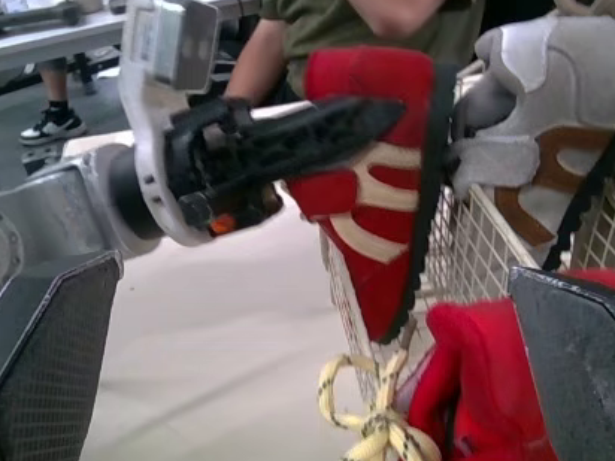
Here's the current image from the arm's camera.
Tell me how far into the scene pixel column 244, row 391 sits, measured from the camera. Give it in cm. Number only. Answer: 34.6
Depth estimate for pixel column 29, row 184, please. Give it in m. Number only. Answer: 0.264
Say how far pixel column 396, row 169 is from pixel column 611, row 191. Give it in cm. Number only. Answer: 11.5
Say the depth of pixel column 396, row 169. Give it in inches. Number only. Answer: 10.6
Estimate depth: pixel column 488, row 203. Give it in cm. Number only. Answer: 26.5
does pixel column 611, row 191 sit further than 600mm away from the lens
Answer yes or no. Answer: no
